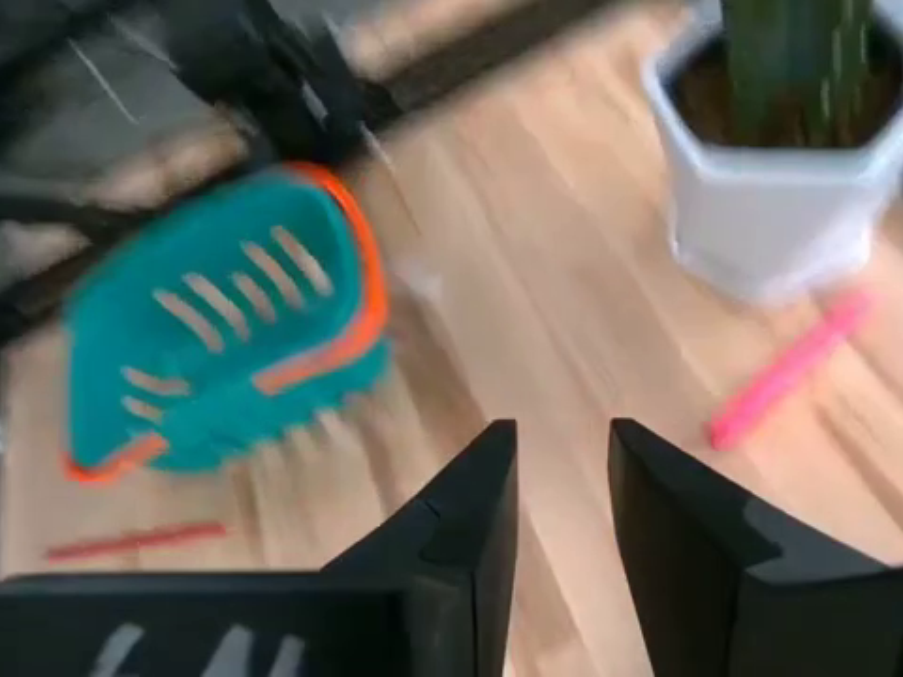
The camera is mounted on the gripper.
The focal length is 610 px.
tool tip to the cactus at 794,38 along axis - 0.196 m
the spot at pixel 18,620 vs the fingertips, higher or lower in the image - Lower
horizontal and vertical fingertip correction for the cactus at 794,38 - Right: 0.111 m and up: 0.085 m
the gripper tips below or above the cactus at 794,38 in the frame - Below
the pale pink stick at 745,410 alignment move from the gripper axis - Right: 0.130 m and down: 0.114 m
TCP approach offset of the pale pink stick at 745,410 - 0.232 m
